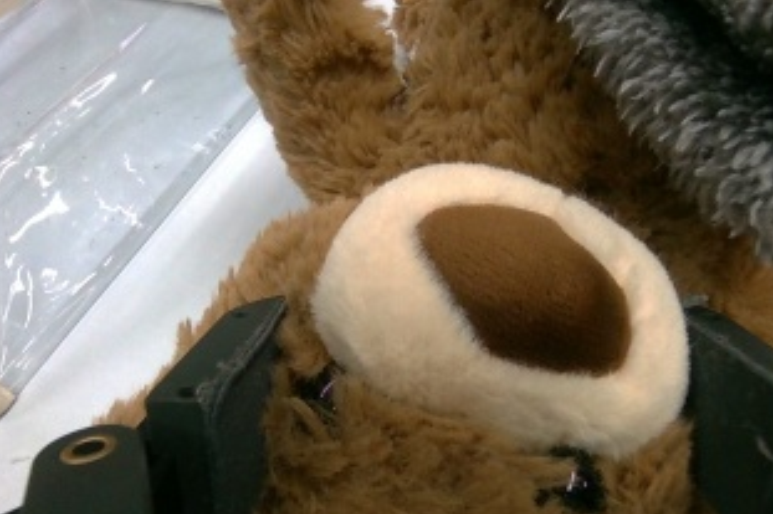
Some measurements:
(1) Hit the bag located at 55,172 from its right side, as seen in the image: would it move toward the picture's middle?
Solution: no
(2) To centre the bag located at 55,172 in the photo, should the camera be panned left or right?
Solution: left
